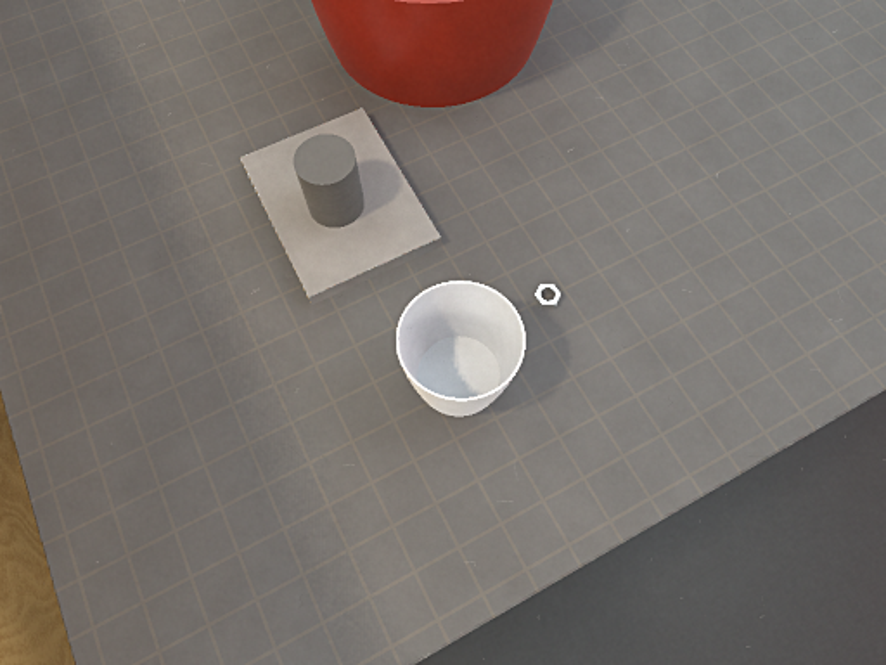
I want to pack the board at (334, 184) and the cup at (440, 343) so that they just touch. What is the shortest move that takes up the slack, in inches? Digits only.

3.0

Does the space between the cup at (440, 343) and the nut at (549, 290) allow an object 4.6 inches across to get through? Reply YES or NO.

NO

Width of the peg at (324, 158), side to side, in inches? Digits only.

2.0

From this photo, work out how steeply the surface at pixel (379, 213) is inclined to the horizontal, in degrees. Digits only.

0

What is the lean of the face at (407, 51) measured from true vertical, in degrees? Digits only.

6

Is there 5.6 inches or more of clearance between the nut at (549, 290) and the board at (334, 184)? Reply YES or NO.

NO

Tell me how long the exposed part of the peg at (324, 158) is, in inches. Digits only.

2.5

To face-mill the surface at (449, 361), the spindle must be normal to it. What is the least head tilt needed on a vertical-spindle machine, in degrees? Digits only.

0

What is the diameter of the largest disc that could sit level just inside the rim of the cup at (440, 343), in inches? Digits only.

3.5

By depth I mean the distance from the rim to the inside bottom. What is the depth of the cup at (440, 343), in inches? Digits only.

3.0

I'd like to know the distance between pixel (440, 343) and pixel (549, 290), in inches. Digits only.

4.1

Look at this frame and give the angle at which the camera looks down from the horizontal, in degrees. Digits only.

67

